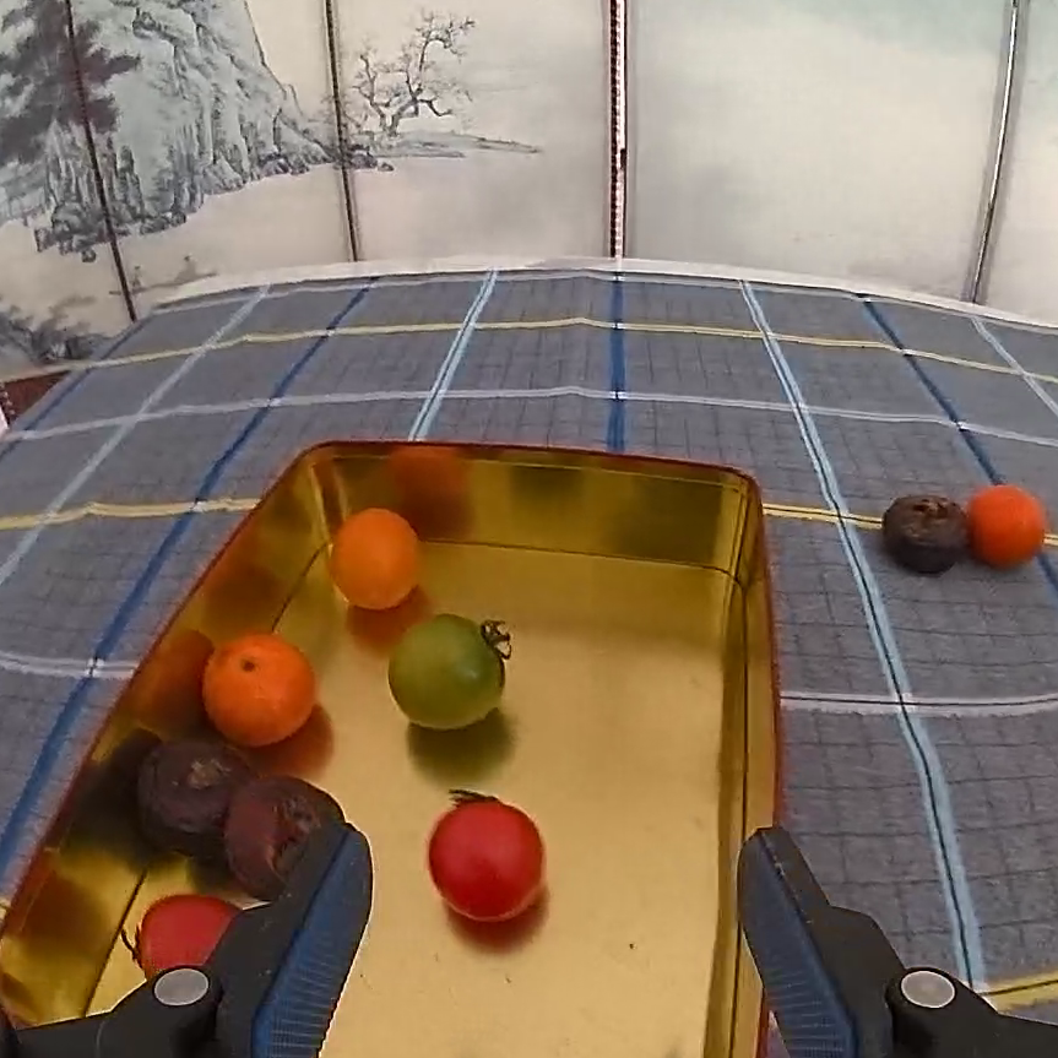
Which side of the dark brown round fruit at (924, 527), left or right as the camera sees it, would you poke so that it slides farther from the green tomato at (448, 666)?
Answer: left
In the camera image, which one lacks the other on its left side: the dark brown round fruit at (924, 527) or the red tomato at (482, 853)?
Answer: the red tomato
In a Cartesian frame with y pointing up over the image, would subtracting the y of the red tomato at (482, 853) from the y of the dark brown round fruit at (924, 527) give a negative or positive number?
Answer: positive
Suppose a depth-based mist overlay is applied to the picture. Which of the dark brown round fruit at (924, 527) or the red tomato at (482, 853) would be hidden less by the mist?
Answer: the red tomato
